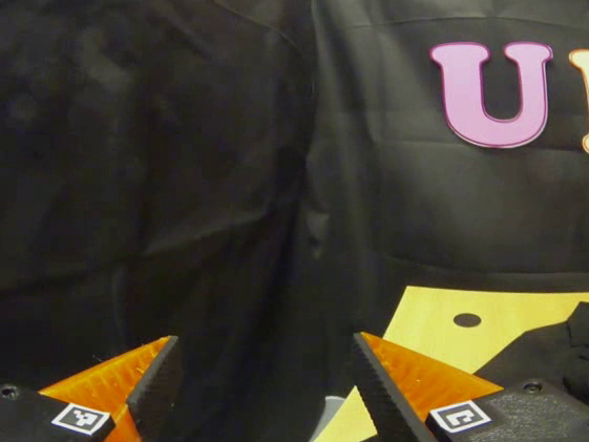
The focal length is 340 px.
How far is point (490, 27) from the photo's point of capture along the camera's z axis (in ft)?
1.958

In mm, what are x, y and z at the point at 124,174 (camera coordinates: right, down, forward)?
(-165, -48, 291)

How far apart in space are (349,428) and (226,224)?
35.4 cm

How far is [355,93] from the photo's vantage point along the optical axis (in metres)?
0.851

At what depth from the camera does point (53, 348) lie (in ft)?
0.719

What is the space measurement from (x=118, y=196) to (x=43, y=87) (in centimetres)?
13.8

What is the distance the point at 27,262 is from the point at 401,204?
0.818 meters

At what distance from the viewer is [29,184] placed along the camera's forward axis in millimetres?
198

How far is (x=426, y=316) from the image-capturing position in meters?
0.540

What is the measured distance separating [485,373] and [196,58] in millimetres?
621

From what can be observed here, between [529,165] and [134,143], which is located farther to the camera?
[529,165]

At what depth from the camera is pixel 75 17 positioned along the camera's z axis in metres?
0.192

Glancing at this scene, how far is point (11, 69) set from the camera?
0.157 m

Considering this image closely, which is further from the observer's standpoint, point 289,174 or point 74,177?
point 289,174

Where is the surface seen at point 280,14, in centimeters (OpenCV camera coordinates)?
(-2.1, -50.4, 59.1)

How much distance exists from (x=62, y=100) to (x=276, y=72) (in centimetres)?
47.6

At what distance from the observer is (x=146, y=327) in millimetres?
328

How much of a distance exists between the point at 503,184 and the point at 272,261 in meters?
0.582

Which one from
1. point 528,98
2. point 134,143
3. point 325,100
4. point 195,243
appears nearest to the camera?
point 134,143

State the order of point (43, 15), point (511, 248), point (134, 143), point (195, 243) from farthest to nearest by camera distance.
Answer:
1. point (511, 248)
2. point (195, 243)
3. point (134, 143)
4. point (43, 15)

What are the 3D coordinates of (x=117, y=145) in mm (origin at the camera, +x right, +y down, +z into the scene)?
(-169, -78, 277)

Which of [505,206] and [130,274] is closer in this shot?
[130,274]

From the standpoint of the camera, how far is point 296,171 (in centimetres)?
80.4
